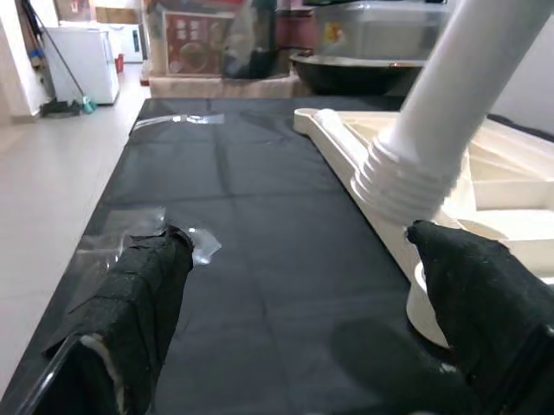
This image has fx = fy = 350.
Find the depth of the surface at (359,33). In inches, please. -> 35.9
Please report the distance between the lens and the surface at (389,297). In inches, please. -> 10.8
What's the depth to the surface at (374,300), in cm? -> 27.1
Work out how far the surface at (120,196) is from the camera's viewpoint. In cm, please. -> 40.6
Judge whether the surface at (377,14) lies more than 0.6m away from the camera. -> yep
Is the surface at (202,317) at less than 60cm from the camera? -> yep
